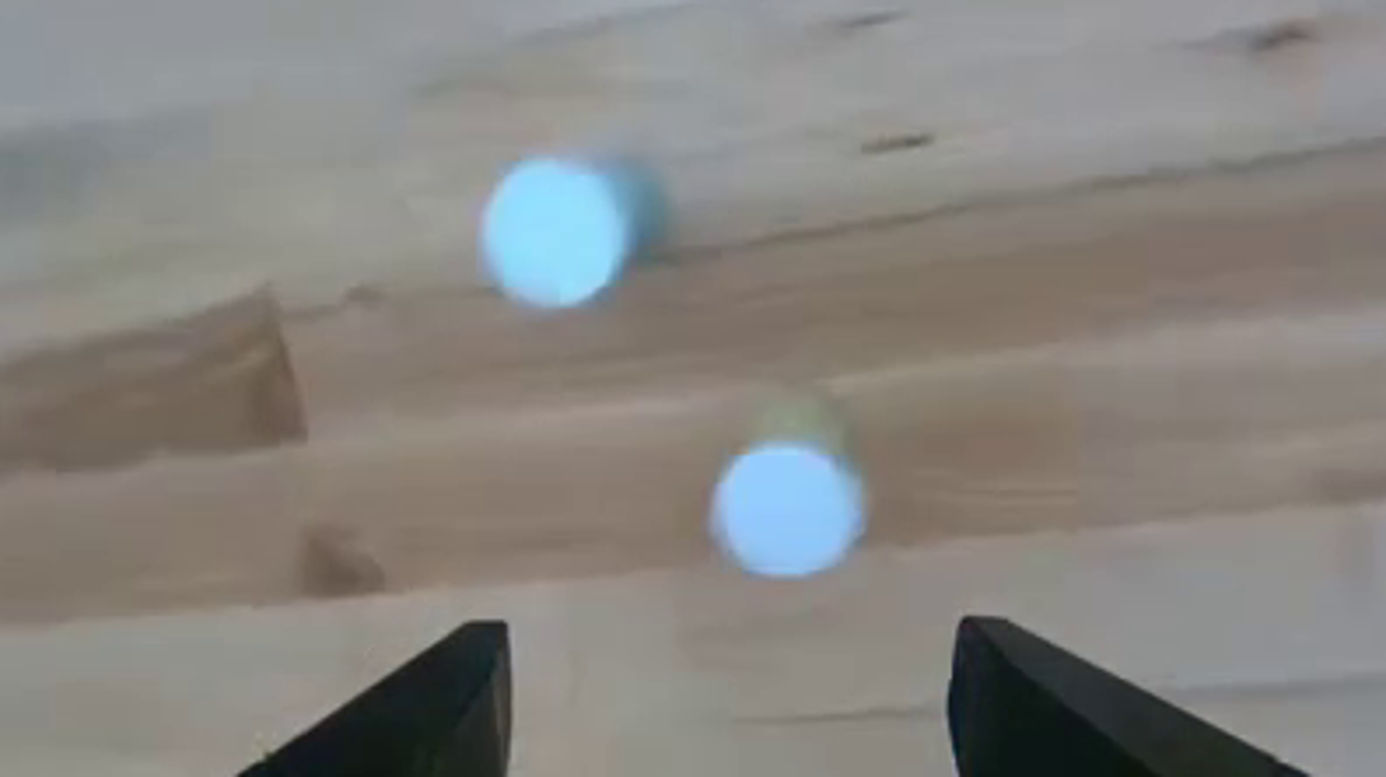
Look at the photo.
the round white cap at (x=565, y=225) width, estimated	2.9 cm.
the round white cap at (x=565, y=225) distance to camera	20.2 cm.
